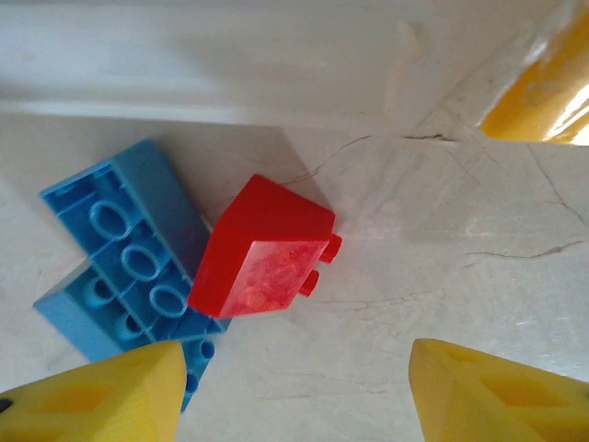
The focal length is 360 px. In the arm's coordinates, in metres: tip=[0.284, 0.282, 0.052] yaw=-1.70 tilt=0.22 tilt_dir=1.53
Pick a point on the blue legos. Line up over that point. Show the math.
Blue legos: pixel (129, 253)
Going straight down, the gripper lands at: (315, 287)
Gap right in the image: about -0.057 m
Gap up in the image: about 0.014 m
Image right, in the arm's axes = (cos(yaw), sin(yaw)) = (cos(-1.70), sin(-1.70)) = (-0.129, -0.992)
Image up, in the arm's axes = (-sin(yaw), cos(yaw)) = (0.992, -0.129)
Move = gap right * image right + gap up * image up = -0.057 * (-0.129, -0.992) + 0.014 * (0.992, -0.129) = (0.021, 0.055) m
Target = tip + move = (0.284, 0.282) + (0.021, 0.055) = (0.305, 0.337) m
Distance to move = sqrt(0.021^2 + 0.055^2) = 0.059 m
Already lined up (within 0.02 m)? 0.059 >= 0.02, so no
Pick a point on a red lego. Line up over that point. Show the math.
Red lego: pixel (267, 249)
Going straight down, the gripper lands at: (315, 287)
Gap right in the image: about -0.009 m
Gap up in the image: about 0.026 m
Image right, in the arm's axes = (cos(yaw), sin(yaw)) = (cos(-1.70), sin(-1.70)) = (-0.129, -0.992)
Image up, in the arm's axes = (-sin(yaw), cos(yaw)) = (0.992, -0.129)
Move = gap right * image right + gap up * image up = -0.009 * (-0.129, -0.992) + 0.026 * (0.992, -0.129) = (0.027, 0.006) m
Target = tip + move = (0.284, 0.282) + (0.027, 0.006) = (0.311, 0.288) m
Distance to move = sqrt(0.027^2 + 0.006^2) = 0.028 m
Already lined up (within 0.02 m)? 0.028 >= 0.02, so no
